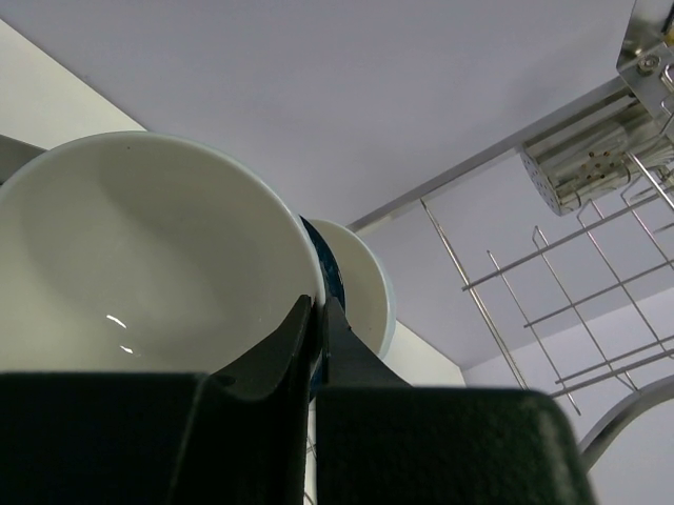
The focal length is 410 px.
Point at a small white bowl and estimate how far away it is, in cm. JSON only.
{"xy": [369, 288], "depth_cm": 24.1}
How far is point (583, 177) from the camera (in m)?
0.32
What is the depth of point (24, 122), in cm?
26.5
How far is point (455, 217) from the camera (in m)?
0.55
